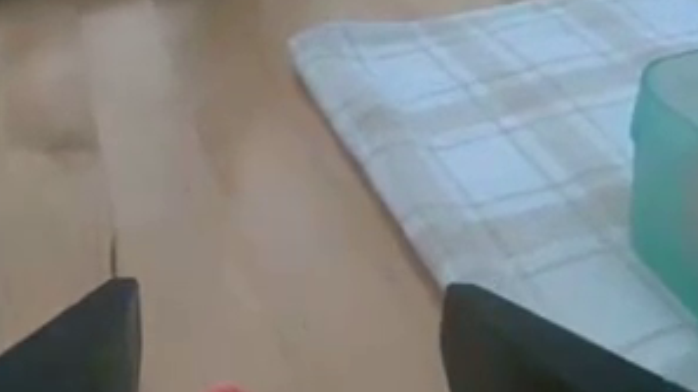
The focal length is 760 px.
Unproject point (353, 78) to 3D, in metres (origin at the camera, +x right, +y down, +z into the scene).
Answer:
(0.001, -0.057, 0.376)

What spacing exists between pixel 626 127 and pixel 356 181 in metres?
0.118

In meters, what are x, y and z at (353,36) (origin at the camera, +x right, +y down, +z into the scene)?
(0.001, -0.084, 0.405)

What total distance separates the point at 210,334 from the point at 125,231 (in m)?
0.069

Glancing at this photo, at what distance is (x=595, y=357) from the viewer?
8.5 centimetres

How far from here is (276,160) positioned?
0.346m

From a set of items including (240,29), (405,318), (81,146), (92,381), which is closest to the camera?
(92,381)

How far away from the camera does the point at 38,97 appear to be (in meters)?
0.390

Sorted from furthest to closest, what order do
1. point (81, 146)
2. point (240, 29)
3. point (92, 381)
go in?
point (240, 29) > point (81, 146) > point (92, 381)

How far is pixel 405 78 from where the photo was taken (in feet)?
1.245

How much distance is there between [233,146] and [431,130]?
9.0 cm

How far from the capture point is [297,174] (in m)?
0.338

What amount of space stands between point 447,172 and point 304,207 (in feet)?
0.200

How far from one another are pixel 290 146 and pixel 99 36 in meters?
0.166

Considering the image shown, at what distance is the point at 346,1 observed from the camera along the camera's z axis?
0.460m

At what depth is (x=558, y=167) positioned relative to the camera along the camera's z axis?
328mm

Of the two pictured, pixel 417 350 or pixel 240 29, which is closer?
pixel 417 350

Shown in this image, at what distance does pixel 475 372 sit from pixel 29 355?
0.179ft

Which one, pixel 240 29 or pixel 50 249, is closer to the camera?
pixel 50 249

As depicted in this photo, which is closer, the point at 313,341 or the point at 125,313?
the point at 125,313

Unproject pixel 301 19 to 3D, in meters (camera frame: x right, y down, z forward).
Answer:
(-0.029, -0.103, 0.444)

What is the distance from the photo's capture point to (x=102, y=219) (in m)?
0.316

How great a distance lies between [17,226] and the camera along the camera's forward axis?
31.4 centimetres
